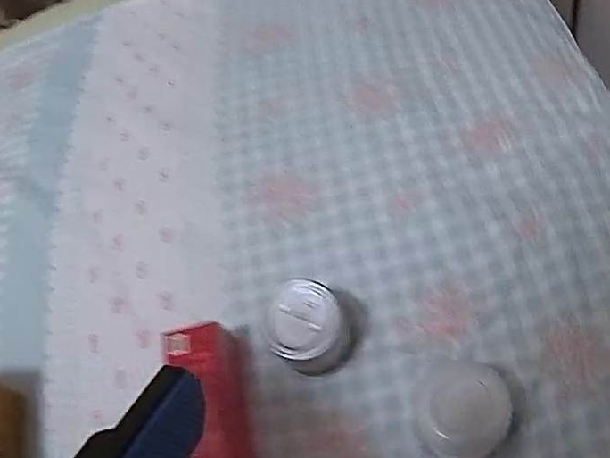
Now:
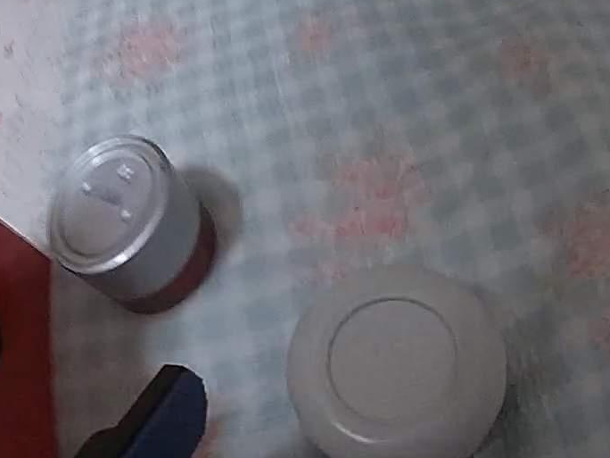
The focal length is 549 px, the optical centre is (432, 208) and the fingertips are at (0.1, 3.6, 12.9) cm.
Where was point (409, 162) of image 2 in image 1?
[465, 293]
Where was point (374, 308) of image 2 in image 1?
[453, 379]
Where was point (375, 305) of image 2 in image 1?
[454, 378]
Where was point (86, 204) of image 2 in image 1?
[286, 318]
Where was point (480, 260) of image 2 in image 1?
[503, 350]
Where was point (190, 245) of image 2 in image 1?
[345, 341]
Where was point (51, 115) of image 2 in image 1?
[218, 238]
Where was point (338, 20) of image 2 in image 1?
[419, 192]
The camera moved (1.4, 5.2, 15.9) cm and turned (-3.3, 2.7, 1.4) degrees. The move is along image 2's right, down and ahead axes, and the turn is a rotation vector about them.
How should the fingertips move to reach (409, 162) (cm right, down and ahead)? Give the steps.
Same point in image 1: (465, 293)
Lens distortion: small
Corrected for the turn = (465, 293) rotated by (3.3, -2.7, -1.4) degrees = (441, 260)
Disparity in y = 260 - 162 = 98 px
Pixels from centre = 260 - 208 = 52 px
Depth = (focal length × move down - pixels from centre × move ahead) / disparity = (549 × 5.2 - 52 × 15.9) / 98 = (2854.8 - 826.8) / 98 = 2028 / 98 = 20.7 cm
Right of the camera = (x - centre x) × depth / focal length = (409 - 432) × 20.7 / 549 = -0.9 cm
Down from the camera = (y - centre y) × depth / focal length = (162 - 208) × 20.7 / 549 = -1.7 cm
Offset = (right, down, depth) - fingertips = (-0.9, -1.7, 20.7) - (0.1, 3.6, 12.9) = (-1.0, -5.3, 7.8) cm
Would closing now pinch that exact spot? no
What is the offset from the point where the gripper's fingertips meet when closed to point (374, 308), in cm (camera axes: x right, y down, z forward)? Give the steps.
Same point in image 1: (453, 379)
Lens distortion: small
Corrected for the turn = (453, 379) rotated by (3.3, -2.7, -1.4) degrees = (431, 345)
Disparity in x = 431 - 374 = 57 px
Pixels from centre = 431 - 432 = -1 px
Depth = (focal length × move right - pixels from centre × move ahead) / disparity = (549 × 1.4 - (-1) × 15.9) / 57 = (768.6 - (-15.9)) / 57 = 784.5 / 57 = 13.8 cm
Right of the camera = (x - centre x) × depth / focal length = (374 - 432) × 13.8 / 549 = -1.5 cm
Down from the camera = (y - centre y) × depth / focal length = (308 - 208) × 13.8 / 549 = 2.5 cm
Offset = (right, down, depth) - fingertips = (-1.5, 2.5, 13.8) - (0.1, 3.6, 12.9) = (-1.6, -1.1, 0.9) cm
Would closing now pinch that exact spot? maybe
